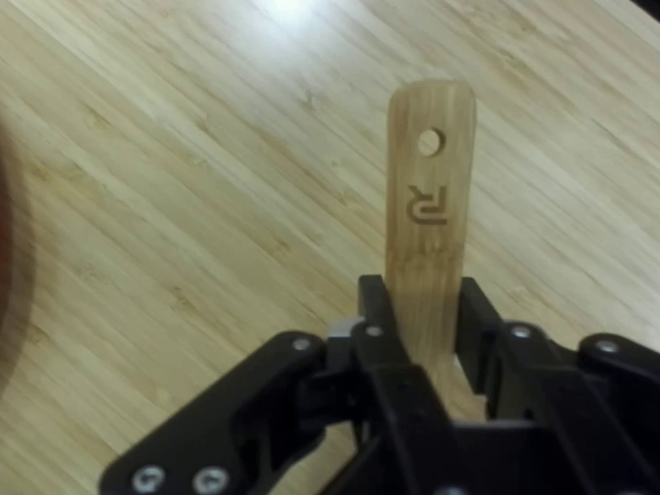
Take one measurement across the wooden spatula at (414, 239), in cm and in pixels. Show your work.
True size ~ 2.3 cm
Opposite edges: (386, 238), (464, 243)
Apparent size = sqrt((464 - 386)**2 + (243 - 238)**2) = 78 px
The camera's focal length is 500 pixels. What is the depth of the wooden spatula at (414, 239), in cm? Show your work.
Distance = focal length * true size / apparent size = 500 * 2.3 / 78 = 14.7 cm
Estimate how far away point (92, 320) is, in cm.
22.9
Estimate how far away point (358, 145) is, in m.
0.21
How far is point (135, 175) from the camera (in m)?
0.22
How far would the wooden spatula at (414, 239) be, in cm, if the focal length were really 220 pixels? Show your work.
Distance = focal length * true size / apparent size = 220 * 2.3 / 78 = 6.5 cm
